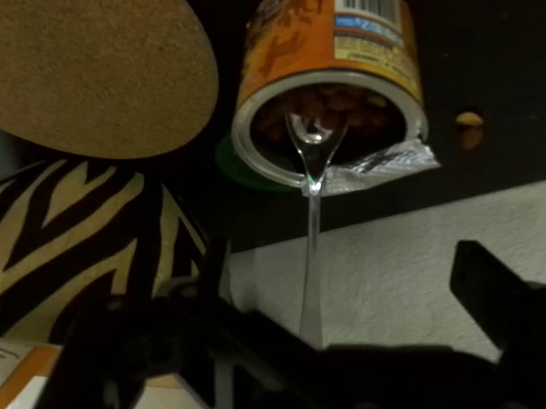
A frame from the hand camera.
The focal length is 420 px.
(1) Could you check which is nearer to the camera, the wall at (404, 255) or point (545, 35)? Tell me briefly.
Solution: It looks like point (545, 35) is nearer.
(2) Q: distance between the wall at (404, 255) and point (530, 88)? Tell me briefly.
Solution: It comes to 6.6 inches.
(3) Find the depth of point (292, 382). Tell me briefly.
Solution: The camera is 3.0 inches from point (292, 382).
